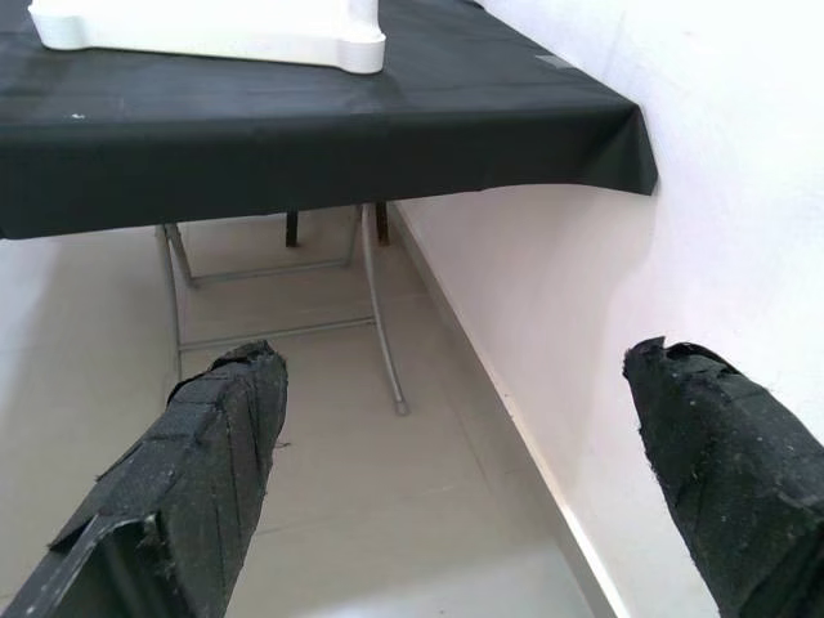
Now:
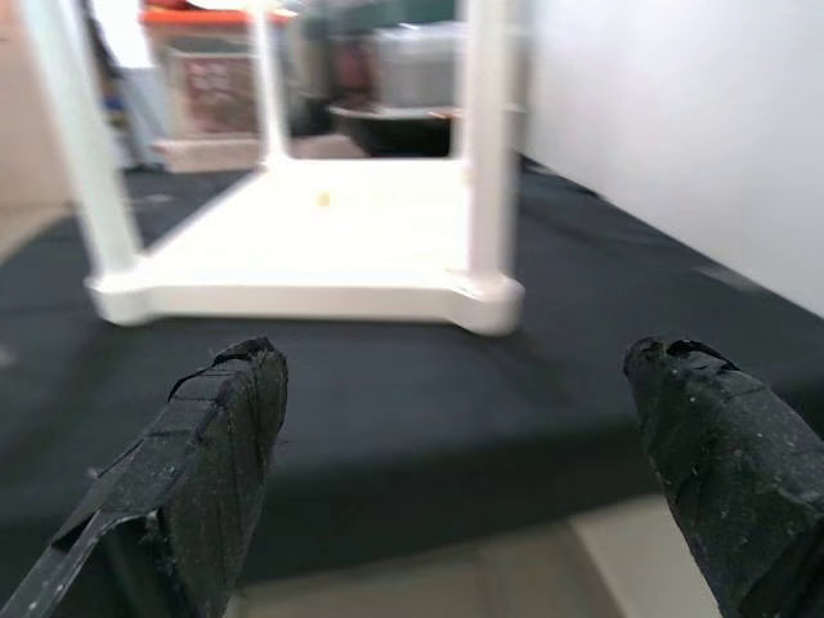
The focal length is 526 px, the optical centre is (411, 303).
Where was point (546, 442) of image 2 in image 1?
[389, 122]
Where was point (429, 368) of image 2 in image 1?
[315, 87]
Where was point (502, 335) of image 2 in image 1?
[372, 73]
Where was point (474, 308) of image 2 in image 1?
[352, 53]
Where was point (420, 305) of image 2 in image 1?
[311, 51]
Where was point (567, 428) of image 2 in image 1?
[404, 116]
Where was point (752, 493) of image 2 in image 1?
on the gripper
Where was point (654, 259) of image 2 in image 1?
[503, 46]
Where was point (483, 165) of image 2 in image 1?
out of view
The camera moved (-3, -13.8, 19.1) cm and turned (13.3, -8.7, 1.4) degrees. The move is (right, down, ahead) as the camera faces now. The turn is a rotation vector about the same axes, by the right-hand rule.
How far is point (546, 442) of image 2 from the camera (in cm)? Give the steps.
Match in image 1: (389, 122)
Lens distortion: small
With the camera's turn undone = (389, 122) rotated by (-13.3, 8.7, -1.4) degrees = (466, 250)
Disparity in y = 250 − 442 = -192 px
Pixels from centre = 250 − 303 = -53 px
Depth = (focal length × move down − pixels from centre × move ahead) / disparity = (526 × (-13.8) − (-53) × 19.1) / (-192) = (-7258.8 − (-1012.3)) / (-192) = -6246.5 / (-192) = 32.5 cm
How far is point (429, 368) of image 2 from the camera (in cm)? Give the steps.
Match in image 1: (315, 87)
Lens distortion: small
With the camera's turn undone = (315, 87) rotated by (-13.3, 8.7, -1.4) degrees = (396, 223)
Disparity in y = 223 − 368 = -145 px
Pixels from centre = 223 − 303 = -80 px
Depth = (focal length × move down − pixels from centre × move ahead) / disparity = (526 × (-13.8) − (-80) × 19.1) / (-145) = (-7258.8 − (-1528)) / (-145) = -5730.8 / (-145) = 39.5 cm
